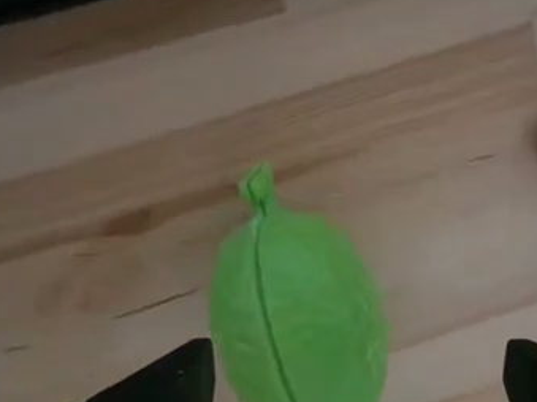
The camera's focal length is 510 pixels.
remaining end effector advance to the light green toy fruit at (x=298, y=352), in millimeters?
22

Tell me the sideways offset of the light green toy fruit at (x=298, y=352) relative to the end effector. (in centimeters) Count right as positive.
-1.4

